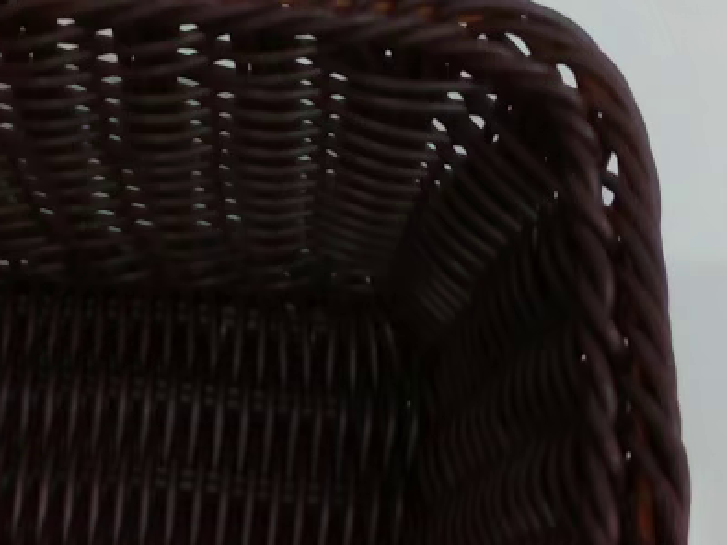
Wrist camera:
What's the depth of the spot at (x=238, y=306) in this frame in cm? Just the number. 34
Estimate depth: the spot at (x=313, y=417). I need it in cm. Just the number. 33
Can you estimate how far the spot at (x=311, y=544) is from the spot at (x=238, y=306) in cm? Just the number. 7
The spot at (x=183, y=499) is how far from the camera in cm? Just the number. 32
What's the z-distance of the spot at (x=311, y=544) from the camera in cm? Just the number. 31
